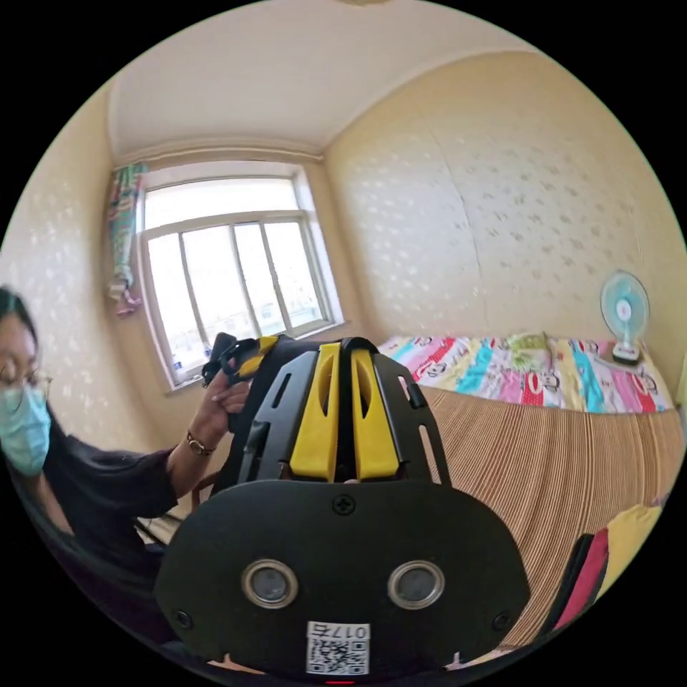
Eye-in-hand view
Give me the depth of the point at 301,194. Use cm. Approx. 189.6 centimetres.
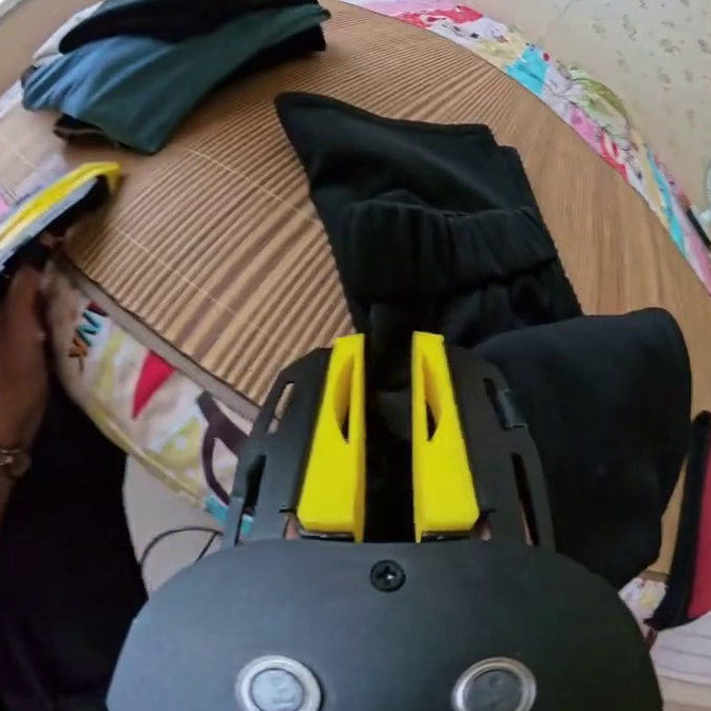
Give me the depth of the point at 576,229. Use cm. Approx. 30.3 centimetres.
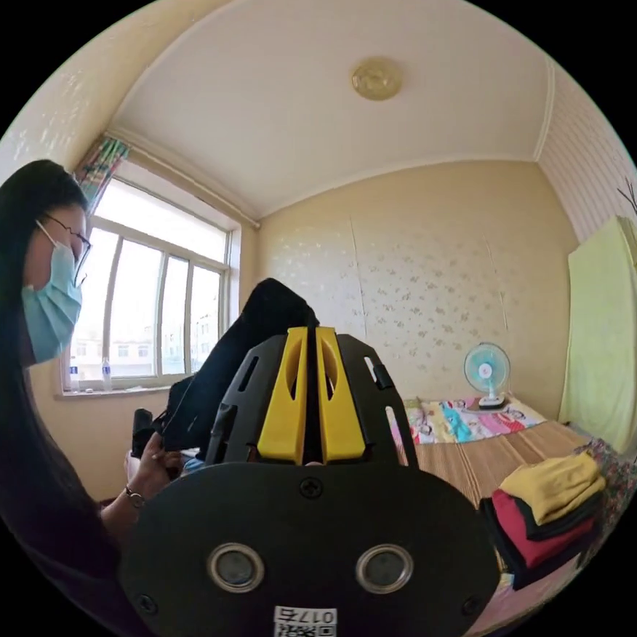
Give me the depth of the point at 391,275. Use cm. Approx. 190.3 centimetres.
